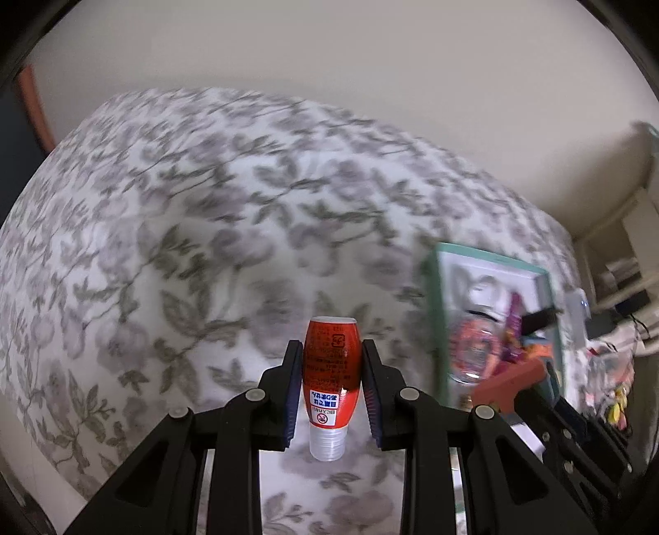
I need to know which is nearer the camera, the tray @ (x=489, y=257) or the small red bottle @ (x=331, y=366).
The small red bottle
How far off is the spot at pixel (x=389, y=353) from whoever took this picture? No need to be exact. Write numbers in words.
Twenty-three centimetres
Find the depth of the spot at pixel (x=442, y=291). No need to be exact. Write numbers in words.
Twenty-four centimetres
What's the camera depth reading for the spot at pixel (x=400, y=216)? No need to be exact. Write numbers in words.
Thirty centimetres
depth from camera for the spot at pixel (x=152, y=205)
No need to be exact. Write numbers in words.
Twenty-five centimetres
Is the spot at pixel (x=174, y=250) located more distant from the camera compared to the spot at pixel (x=185, y=132)?
No
